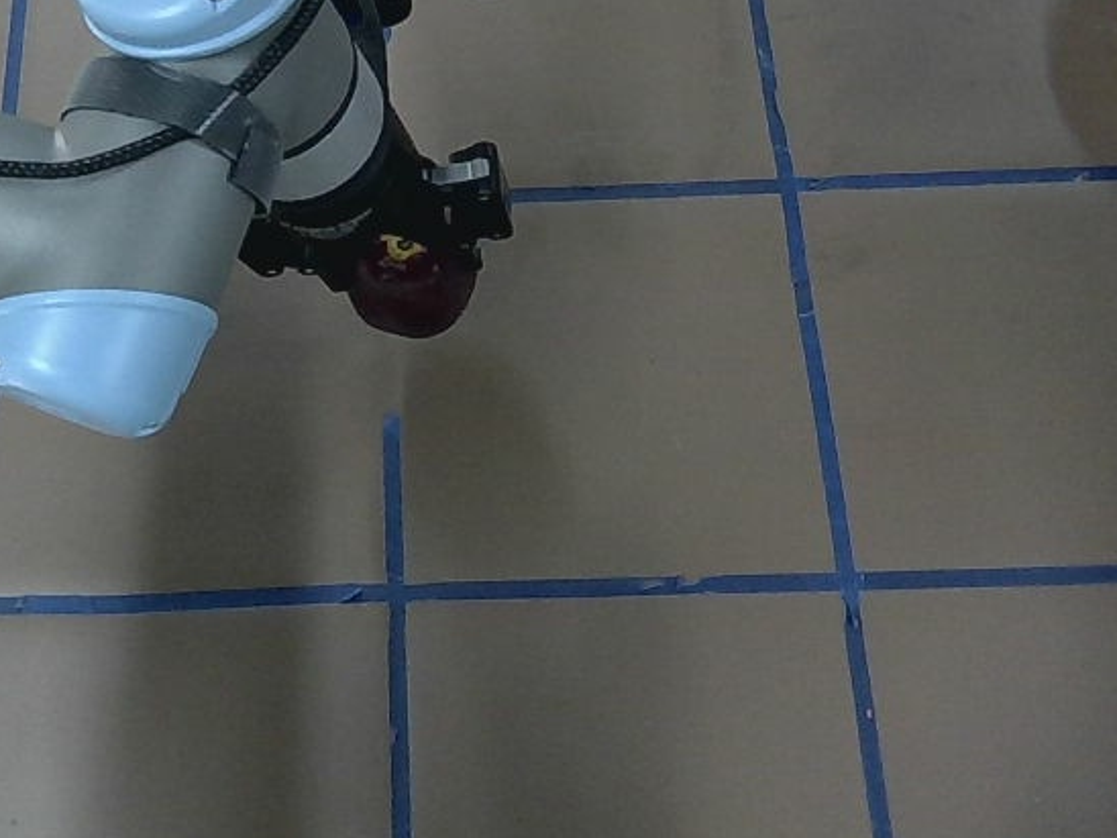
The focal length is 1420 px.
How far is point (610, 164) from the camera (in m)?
0.887
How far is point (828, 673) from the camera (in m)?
0.756
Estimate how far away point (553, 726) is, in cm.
75.0
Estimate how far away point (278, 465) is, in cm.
82.0
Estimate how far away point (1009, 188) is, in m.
0.864
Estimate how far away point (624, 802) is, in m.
0.737
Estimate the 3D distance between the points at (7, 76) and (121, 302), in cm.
51.6
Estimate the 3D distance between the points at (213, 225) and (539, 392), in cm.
38.9
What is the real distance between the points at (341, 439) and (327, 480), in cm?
2.6
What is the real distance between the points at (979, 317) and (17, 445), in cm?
56.7
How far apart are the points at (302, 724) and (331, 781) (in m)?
0.033
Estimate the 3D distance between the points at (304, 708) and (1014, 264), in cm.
48.7
